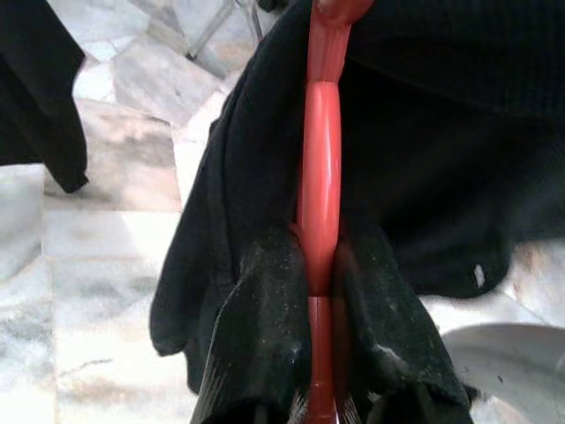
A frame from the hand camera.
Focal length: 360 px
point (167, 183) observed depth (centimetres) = 88
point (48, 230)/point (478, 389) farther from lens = point (48, 230)
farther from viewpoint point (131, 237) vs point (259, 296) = point (131, 237)
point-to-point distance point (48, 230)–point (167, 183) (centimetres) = 27
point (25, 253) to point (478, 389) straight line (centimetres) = 85
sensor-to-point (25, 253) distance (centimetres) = 75
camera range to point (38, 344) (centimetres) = 67
